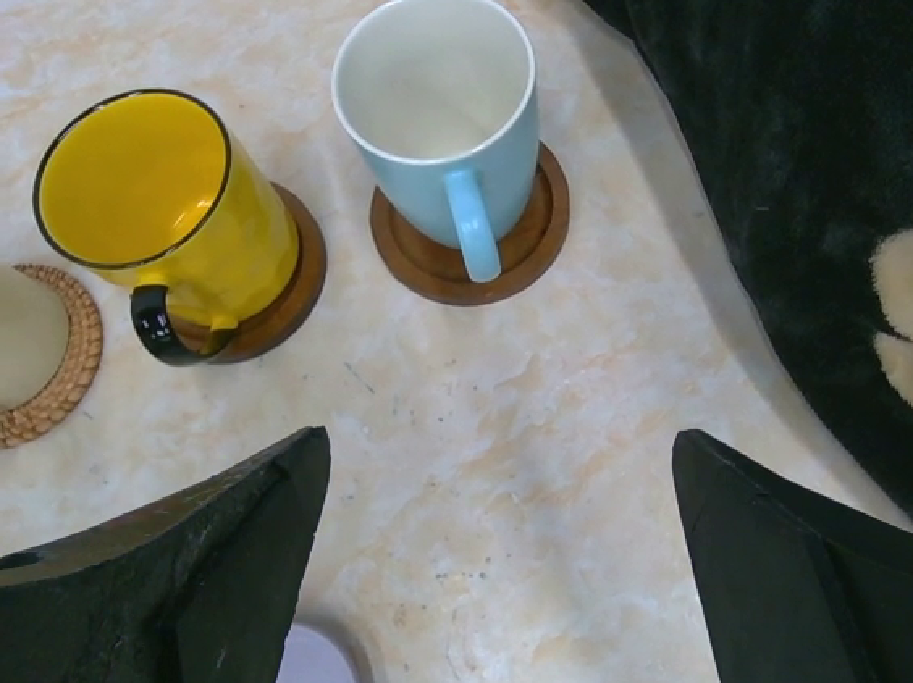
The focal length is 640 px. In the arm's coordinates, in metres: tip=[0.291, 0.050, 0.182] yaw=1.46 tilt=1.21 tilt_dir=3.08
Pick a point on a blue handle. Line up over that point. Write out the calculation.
Blue handle: at (475, 234)
Where the gripper would land: (546, 511)
Offset right in the image: about -0.018 m
Offset up in the image: about 0.091 m
Image right, in the arm's axes = (cos(yaw), sin(yaw)) = (cos(1.46), sin(1.46)) = (0.111, 0.994)
Image up, in the arm's axes = (-sin(yaw), cos(yaw)) = (-0.994, 0.111)
Move = offset right * image right + offset up * image up = -0.018 * (0.111, 0.994) + 0.091 * (-0.994, 0.111) = (-0.092, -0.008) m
Goal = tip + move = (0.291, 0.050) + (-0.092, -0.008) = (0.199, 0.042) m
Length of the move = sqrt((-0.092)^2 + (-0.008)^2) = 0.092 m
Lined up to begin with (within 0.02 m)? 0.092 >= 0.02, so no
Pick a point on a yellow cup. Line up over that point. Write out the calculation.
Yellow cup: at (149, 194)
Where the gripper would land: (546, 511)
Offset right in the image: about -0.197 m
Offset up in the image: about 0.152 m
Image right, in the arm's axes = (cos(yaw), sin(yaw)) = (cos(1.46), sin(1.46)) = (0.111, 0.994)
Image up, in the arm's axes = (-sin(yaw), cos(yaw)) = (-0.994, 0.111)
Move = offset right * image right + offset up * image up = -0.197 * (0.111, 0.994) + 0.152 * (-0.994, 0.111) = (-0.173, -0.179) m
Goal = tip + move = (0.291, 0.050) + (-0.173, -0.179) = (0.118, -0.129) m
Length of the move = sqrt((-0.173)^2 + (-0.179)^2) = 0.249 m
Lined up to begin with (within 0.02 m)? 0.249 >= 0.02, so no
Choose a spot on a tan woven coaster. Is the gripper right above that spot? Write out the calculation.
Tan woven coaster: at (34, 417)
Where the gripper would land: (546, 511)
Offset right in the image: about -0.274 m
Offset up in the image: about 0.048 m
Image right, in the arm's axes = (cos(yaw), sin(yaw)) = (cos(1.46), sin(1.46)) = (0.111, 0.994)
Image up, in the arm's axes = (-sin(yaw), cos(yaw)) = (-0.994, 0.111)
Move = offset right * image right + offset up * image up = -0.274 * (0.111, 0.994) + 0.048 * (-0.994, 0.111) = (-0.078, -0.267) m
Goal = tip + move = (0.291, 0.050) + (-0.078, -0.267) = (0.213, -0.217) m
Length of the move = sqrt((-0.078)^2 + (-0.267)^2) = 0.278 m
Lined up (within 0.02 m)? 0.278 >= 0.02, so no
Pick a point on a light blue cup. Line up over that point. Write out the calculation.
Light blue cup: at (432, 81)
Where the gripper would land: (546, 511)
Offset right in the image: about -0.046 m
Offset up in the image: about 0.188 m
Image right, in the arm's axes = (cos(yaw), sin(yaw)) = (cos(1.46), sin(1.46)) = (0.111, 0.994)
Image up, in the arm's axes = (-sin(yaw), cos(yaw)) = (-0.994, 0.111)
Move = offset right * image right + offset up * image up = -0.046 * (0.111, 0.994) + 0.188 * (-0.994, 0.111) = (-0.192, -0.025) m
Goal = tip + move = (0.291, 0.050) + (-0.192, -0.025) = (0.099, 0.025) m
Length of the move = sqrt((-0.192)^2 + (-0.025)^2) = 0.194 m
Lined up to begin with (within 0.02 m)? 0.194 >= 0.02, so no
